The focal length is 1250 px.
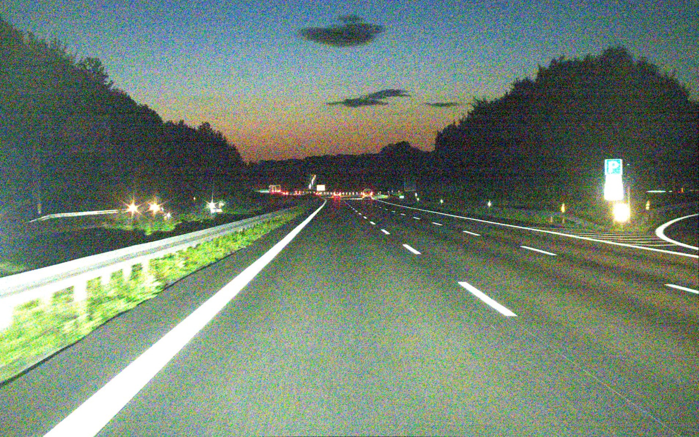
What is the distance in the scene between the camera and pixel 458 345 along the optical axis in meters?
12.9

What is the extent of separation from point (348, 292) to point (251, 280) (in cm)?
295

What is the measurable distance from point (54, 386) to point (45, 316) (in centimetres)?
447

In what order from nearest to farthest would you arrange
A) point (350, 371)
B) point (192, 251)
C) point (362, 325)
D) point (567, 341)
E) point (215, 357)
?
point (350, 371)
point (215, 357)
point (567, 341)
point (362, 325)
point (192, 251)

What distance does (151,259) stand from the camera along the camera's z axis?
66.2 ft

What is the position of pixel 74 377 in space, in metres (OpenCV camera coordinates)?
(-2.26, 1.34, 10.31)

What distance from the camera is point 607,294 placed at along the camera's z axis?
20.3 m

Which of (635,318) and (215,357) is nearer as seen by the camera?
(215,357)

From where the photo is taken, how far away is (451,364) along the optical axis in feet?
37.4

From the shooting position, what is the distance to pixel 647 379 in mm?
10686

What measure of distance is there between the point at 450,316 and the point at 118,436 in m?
8.55

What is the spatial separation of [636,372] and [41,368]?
539cm

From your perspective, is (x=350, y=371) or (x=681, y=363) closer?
(x=350, y=371)

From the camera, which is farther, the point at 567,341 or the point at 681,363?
the point at 567,341

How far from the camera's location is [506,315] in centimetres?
1618

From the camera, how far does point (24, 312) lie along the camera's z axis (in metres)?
13.5

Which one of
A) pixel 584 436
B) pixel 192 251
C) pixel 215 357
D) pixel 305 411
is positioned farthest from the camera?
pixel 192 251

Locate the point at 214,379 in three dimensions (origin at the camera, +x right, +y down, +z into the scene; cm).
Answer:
(-110, 137, 1040)

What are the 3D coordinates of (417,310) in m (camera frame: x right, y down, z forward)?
(0.94, 1.28, 16.76)

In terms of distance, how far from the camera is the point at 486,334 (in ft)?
46.0

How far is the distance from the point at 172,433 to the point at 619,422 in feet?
10.0

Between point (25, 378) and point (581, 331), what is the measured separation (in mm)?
6564

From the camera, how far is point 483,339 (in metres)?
13.3
